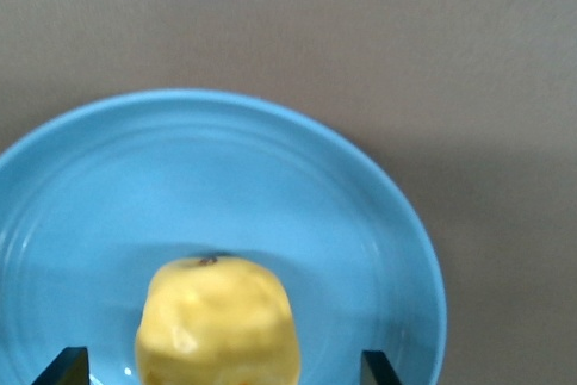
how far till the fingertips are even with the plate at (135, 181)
2.8 cm
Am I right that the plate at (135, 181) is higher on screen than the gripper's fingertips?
yes
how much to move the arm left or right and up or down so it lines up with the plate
left: 3.8 cm and up: 6.1 cm
